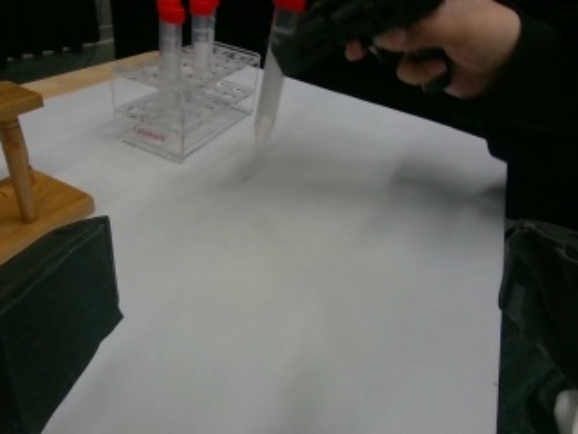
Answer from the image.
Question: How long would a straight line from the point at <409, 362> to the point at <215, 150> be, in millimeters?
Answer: 274mm

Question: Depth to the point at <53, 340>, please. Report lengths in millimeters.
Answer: 66mm

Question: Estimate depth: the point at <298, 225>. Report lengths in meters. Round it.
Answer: 0.33m

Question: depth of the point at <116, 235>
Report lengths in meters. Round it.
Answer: 0.28m

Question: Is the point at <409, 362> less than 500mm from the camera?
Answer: yes

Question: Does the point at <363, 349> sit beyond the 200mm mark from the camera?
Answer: yes

